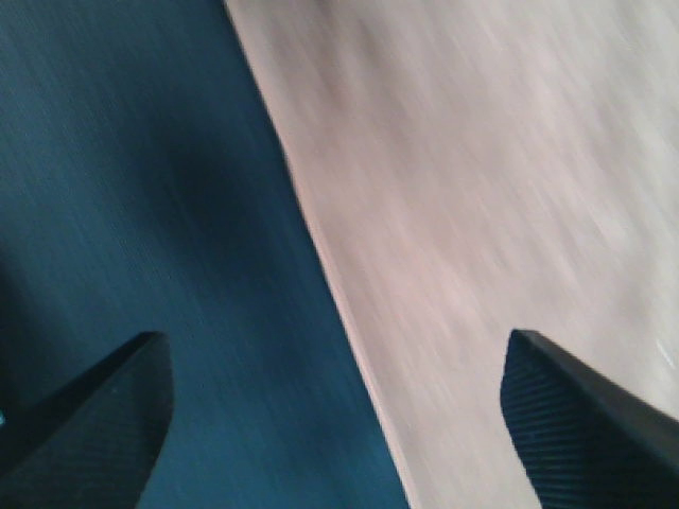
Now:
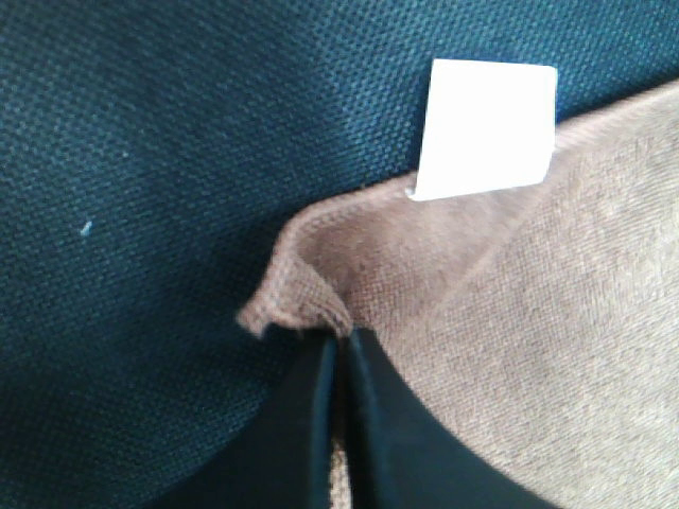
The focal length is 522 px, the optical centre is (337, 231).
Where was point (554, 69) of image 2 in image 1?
out of view
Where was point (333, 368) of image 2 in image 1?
on the gripper
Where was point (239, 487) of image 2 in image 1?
on the gripper
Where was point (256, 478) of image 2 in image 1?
on the gripper
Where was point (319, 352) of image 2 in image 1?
on the gripper
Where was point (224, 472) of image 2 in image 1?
on the gripper
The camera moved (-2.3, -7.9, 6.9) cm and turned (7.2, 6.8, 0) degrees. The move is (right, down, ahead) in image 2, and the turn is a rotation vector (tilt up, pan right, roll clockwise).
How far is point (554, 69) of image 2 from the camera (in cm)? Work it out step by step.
Same point in image 1: out of view, so can't triangulate
Depth ≈ 12.6 cm
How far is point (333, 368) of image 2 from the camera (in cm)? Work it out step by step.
Same point in image 1: it moves with the camera, so can't triangulate
Depth ≈ 10.1 cm
